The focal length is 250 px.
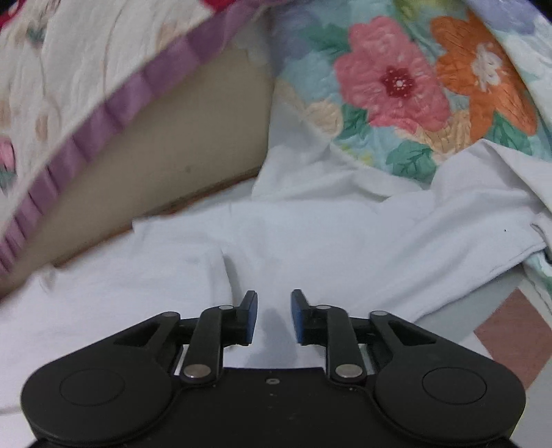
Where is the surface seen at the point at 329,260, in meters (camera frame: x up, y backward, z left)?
(-0.017, -0.205, -0.047)

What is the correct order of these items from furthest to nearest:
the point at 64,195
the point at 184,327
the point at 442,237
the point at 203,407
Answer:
the point at 64,195 → the point at 442,237 → the point at 184,327 → the point at 203,407

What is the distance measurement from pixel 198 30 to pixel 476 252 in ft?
1.064

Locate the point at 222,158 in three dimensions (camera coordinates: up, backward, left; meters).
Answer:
(0.109, -0.336, 0.066)

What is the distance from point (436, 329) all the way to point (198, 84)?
33.8cm

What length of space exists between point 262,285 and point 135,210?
247 mm

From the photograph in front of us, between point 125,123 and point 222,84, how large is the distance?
0.125 m

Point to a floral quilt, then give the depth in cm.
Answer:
(414, 90), 23.5 cm

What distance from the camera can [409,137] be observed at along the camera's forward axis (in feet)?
0.802

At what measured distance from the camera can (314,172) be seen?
291mm

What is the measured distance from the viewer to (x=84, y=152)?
0.795ft

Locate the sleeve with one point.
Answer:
(228, 272)

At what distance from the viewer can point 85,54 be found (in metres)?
0.183

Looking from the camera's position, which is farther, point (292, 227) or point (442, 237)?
point (292, 227)

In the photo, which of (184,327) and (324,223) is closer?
(184,327)

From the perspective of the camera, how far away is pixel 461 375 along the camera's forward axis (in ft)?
0.152

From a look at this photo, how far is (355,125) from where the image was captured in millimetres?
282

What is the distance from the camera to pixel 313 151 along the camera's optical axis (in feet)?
1.011

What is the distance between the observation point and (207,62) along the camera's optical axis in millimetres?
244
